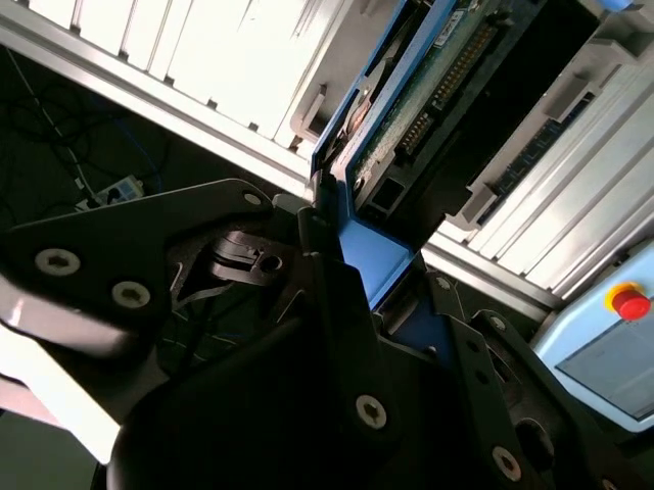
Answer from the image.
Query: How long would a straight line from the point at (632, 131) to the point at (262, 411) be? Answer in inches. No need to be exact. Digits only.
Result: 17
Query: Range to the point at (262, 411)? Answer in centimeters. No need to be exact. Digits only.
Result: 6
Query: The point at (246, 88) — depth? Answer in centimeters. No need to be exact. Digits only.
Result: 35
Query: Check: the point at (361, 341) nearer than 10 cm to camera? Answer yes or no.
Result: Yes
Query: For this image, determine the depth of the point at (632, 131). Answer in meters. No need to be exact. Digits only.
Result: 0.36
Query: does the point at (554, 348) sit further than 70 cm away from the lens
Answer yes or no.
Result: No
